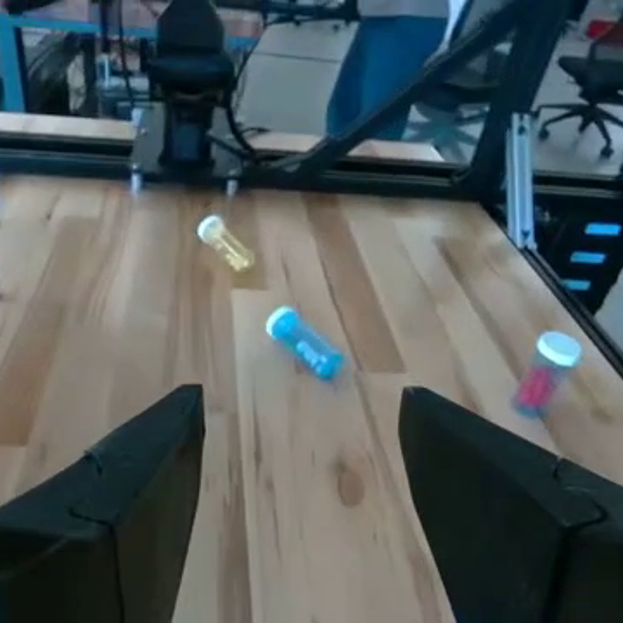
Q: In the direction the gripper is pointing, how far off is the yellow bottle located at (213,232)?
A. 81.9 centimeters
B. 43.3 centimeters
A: B. 43.3 centimeters
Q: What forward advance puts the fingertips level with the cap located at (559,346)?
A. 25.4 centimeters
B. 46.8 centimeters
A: A. 25.4 centimeters
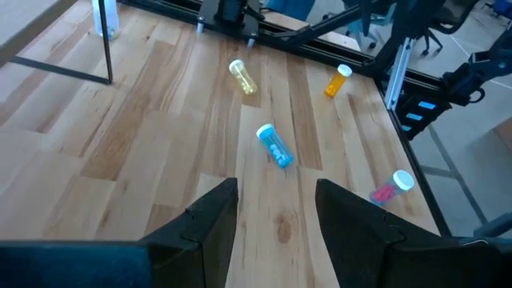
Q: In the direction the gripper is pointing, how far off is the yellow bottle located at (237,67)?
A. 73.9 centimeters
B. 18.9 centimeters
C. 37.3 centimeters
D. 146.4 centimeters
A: C. 37.3 centimeters
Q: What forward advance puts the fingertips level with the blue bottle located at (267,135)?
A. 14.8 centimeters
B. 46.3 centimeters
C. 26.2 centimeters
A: C. 26.2 centimeters
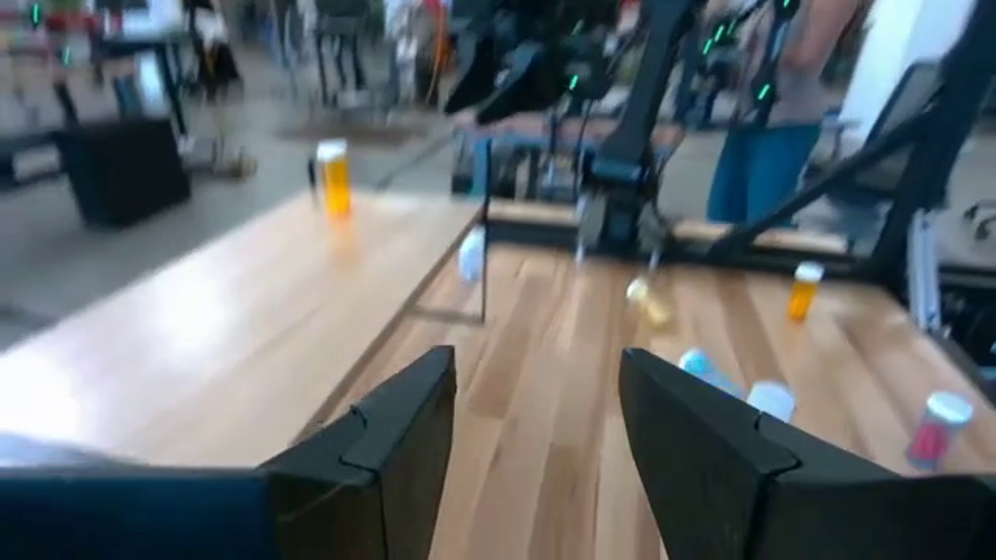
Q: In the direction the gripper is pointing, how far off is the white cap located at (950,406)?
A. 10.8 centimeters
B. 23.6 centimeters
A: B. 23.6 centimeters
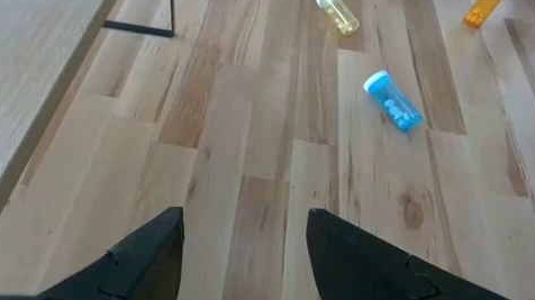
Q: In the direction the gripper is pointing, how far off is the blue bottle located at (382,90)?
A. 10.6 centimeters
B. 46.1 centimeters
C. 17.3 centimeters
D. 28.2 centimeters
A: D. 28.2 centimeters
